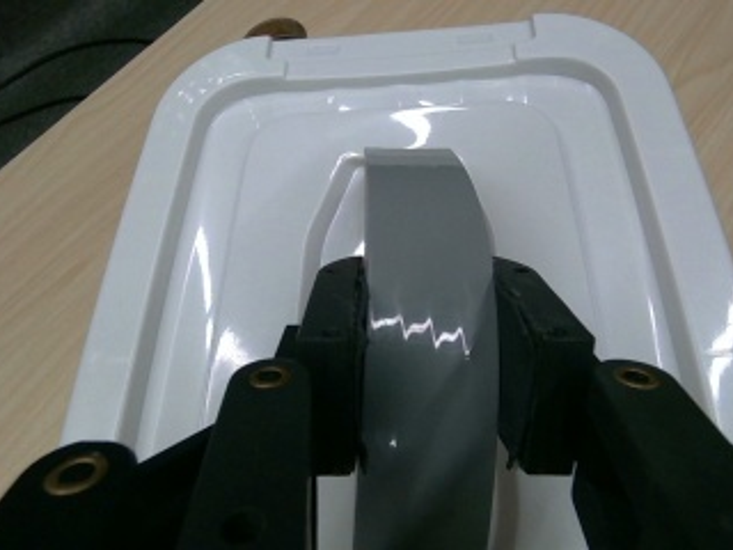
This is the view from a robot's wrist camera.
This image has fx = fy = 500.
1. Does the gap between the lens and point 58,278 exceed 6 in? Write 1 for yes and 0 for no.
1
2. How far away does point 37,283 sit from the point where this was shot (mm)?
The camera is 311 mm from point 37,283.
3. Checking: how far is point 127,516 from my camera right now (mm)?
Somewhere near 57 mm.
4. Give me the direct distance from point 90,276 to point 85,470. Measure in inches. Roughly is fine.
It comes to 11 in.
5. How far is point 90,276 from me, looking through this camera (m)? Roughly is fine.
Roughly 0.31 m.
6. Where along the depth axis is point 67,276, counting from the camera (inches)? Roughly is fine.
Point 67,276 sits about 12 in away.
